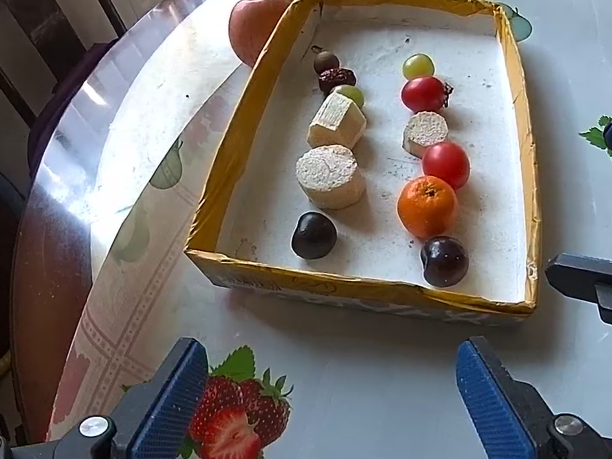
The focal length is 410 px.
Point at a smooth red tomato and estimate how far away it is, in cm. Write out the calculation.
Position in the image: (444, 161)
Opposite edges: (425, 151), (469, 173)
Size in pixels = sqrt((469 - 425)**2 + (173 - 151)**2) = 49 px
Physical size ~ 3.0 cm
Depth = focal length * physical size / size in pixels = 410 * 3.0 / 49 = 25.1 cm
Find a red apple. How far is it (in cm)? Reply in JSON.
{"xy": [253, 18], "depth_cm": 30.6}
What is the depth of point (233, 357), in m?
0.22
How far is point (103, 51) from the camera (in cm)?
82.8
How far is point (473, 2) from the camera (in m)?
0.31
